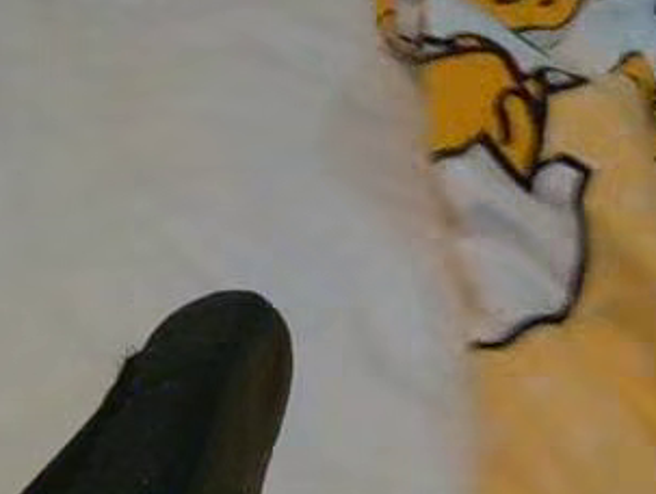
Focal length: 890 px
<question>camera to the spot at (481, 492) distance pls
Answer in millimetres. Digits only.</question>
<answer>314</answer>
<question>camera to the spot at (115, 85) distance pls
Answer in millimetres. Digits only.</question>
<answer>569</answer>
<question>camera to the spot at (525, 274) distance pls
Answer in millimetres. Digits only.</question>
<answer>380</answer>
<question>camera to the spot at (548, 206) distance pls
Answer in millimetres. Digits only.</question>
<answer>376</answer>
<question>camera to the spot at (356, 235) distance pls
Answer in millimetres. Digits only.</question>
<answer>435</answer>
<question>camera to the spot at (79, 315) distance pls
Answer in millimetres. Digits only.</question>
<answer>407</answer>
